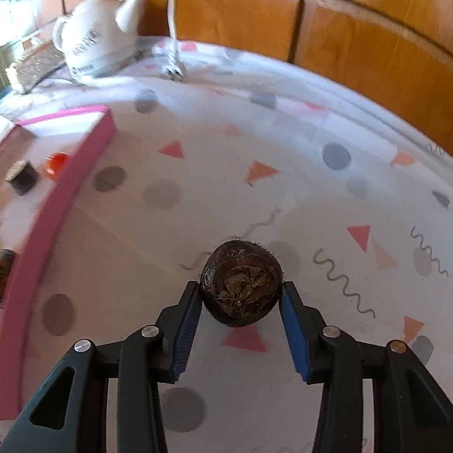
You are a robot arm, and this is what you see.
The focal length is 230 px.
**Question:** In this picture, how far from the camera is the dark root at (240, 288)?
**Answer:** 10.9 cm

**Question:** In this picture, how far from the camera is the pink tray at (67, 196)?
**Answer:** 15.5 cm

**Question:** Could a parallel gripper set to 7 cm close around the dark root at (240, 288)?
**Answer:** yes

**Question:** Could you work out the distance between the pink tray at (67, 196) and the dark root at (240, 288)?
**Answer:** 16.1 cm

